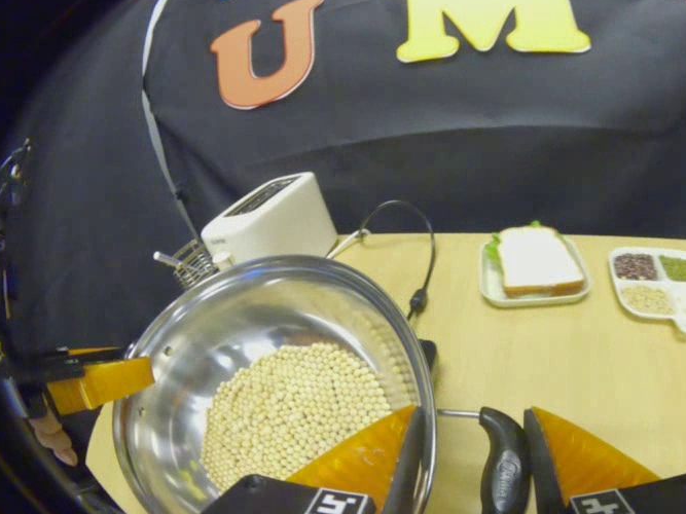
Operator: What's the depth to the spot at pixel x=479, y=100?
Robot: approximately 52.7 centimeters
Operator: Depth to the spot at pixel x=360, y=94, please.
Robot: approximately 63.1 centimeters
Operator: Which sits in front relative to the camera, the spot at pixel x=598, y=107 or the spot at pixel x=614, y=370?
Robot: the spot at pixel x=614, y=370
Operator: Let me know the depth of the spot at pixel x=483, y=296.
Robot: approximately 40.8 centimeters
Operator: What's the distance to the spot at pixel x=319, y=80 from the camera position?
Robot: approximately 64.4 centimeters
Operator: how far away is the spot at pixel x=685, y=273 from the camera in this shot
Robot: approximately 27.2 centimeters
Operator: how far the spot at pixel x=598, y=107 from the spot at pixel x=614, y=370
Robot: approximately 52.2 centimeters
